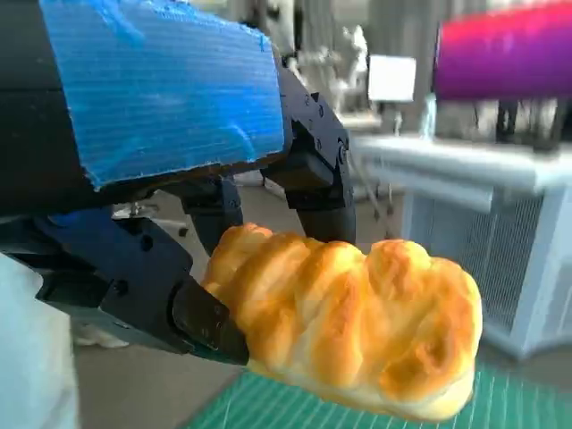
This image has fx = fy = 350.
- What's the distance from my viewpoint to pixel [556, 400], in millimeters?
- It's roughly 262 mm from the lens.
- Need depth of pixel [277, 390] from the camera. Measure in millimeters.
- Estimated at 269 mm.
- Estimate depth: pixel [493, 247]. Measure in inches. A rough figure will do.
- It's roughly 54 in from the lens.
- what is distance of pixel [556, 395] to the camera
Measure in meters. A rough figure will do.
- 0.27 m.
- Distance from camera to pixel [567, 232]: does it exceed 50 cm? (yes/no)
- yes
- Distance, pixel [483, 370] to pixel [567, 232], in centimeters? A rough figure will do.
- roughly 113 cm
